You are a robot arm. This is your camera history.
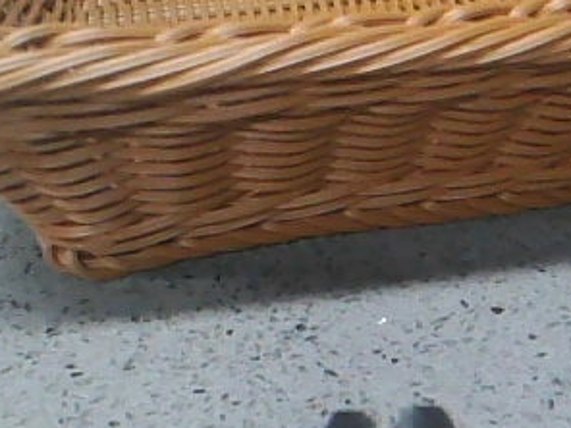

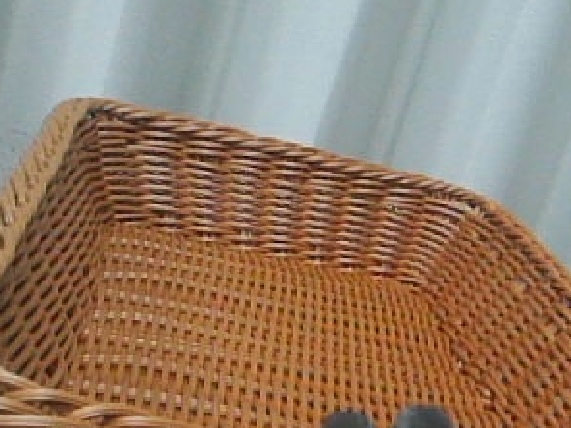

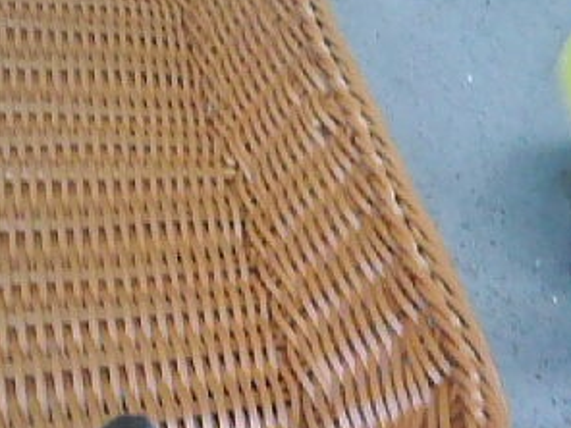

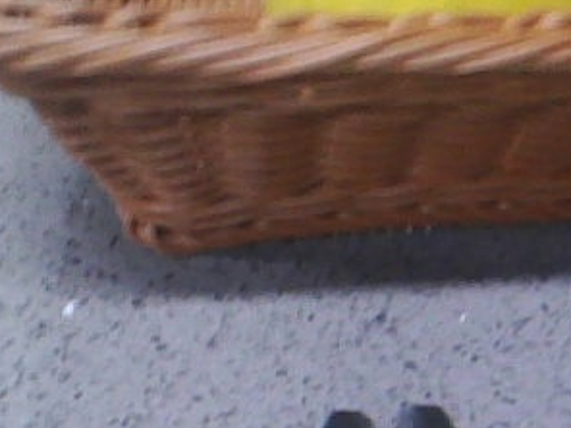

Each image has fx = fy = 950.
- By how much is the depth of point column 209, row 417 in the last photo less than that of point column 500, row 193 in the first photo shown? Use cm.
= 5.2
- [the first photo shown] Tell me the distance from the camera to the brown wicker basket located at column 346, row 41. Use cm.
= 17.6
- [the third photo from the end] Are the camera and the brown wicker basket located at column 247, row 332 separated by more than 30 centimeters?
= yes
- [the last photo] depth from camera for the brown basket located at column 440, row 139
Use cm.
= 20.4
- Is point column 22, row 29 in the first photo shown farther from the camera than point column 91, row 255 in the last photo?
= no
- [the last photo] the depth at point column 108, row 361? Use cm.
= 19.8
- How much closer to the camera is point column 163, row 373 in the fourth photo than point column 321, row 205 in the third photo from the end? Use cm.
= 31.8
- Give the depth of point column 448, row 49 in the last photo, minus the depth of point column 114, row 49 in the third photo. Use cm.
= -22.9
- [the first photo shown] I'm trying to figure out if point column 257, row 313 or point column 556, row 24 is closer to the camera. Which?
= point column 556, row 24
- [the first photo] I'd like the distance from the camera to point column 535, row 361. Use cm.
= 19.6
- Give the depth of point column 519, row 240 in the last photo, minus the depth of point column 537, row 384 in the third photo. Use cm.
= -11.7
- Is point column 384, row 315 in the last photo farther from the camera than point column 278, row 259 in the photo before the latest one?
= no
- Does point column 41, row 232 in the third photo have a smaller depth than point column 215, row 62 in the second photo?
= yes
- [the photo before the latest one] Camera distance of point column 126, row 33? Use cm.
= 41.2
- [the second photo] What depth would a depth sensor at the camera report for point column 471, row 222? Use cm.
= 51.3
